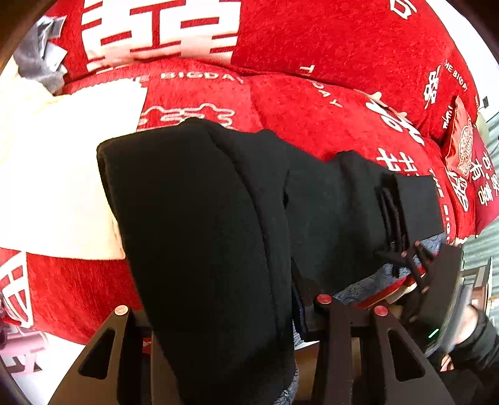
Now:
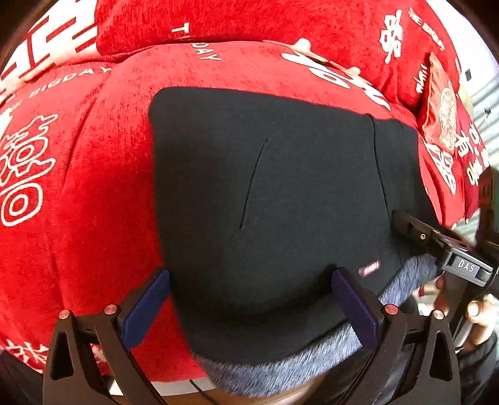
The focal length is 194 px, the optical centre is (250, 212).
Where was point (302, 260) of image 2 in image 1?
[413, 228]
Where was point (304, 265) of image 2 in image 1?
[414, 230]
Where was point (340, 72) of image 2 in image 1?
[394, 115]
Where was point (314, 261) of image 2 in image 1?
[416, 229]
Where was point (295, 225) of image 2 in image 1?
[411, 214]
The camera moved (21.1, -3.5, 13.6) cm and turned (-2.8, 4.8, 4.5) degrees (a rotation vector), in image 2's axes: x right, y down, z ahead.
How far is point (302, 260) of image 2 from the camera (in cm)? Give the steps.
Match in image 1: (413, 228)
Lens distortion: too large to triangulate
Depth by eye ≈ 11.3 cm
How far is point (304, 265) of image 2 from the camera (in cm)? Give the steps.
Match in image 1: (414, 230)
Lens distortion: too large to triangulate
Depth by eye ≈ 11.3 cm
